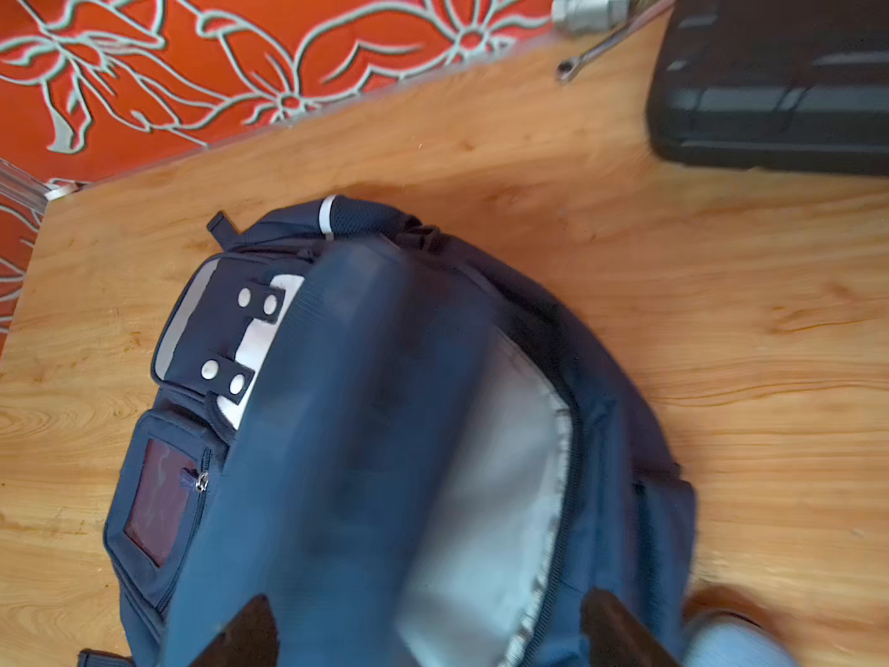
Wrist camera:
If you covered the left half of this photo with your hand, would most of the black case @ (821, 86) still be visible?
Answer: Yes.
To slide the black case @ (821, 86) toward the centre of the photo, which side of it should I push, right or left?
Answer: Right.
